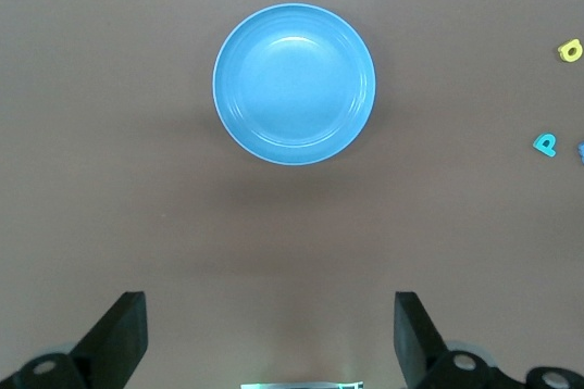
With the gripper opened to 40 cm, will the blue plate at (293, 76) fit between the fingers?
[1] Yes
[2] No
1

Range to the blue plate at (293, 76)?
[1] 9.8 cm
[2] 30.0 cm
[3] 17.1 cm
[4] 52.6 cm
4

